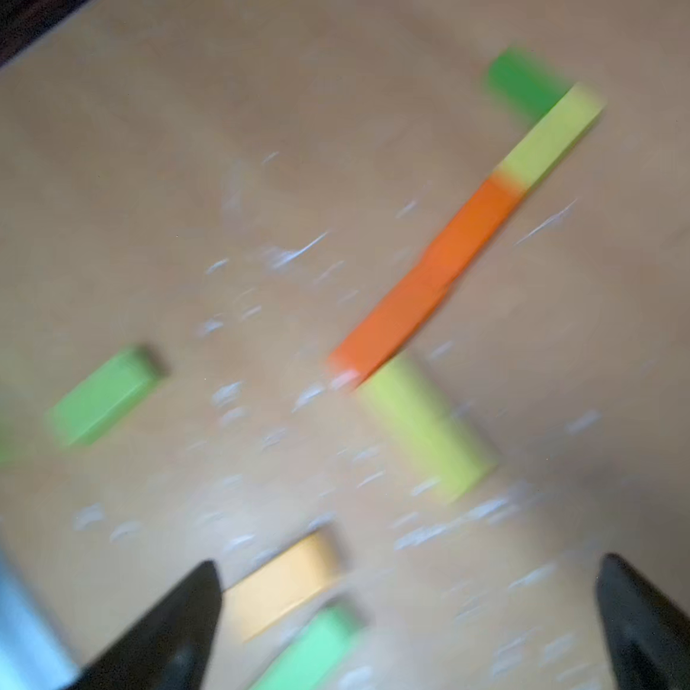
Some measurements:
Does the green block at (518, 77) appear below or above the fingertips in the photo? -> above
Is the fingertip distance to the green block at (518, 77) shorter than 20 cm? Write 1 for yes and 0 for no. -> 0
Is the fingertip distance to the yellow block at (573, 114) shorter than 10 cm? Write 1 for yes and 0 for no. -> 0
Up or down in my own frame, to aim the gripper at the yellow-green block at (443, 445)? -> down
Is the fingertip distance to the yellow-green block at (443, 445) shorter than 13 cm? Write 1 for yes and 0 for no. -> 0
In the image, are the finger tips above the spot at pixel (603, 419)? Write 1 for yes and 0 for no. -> 0
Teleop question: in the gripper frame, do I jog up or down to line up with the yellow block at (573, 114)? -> up
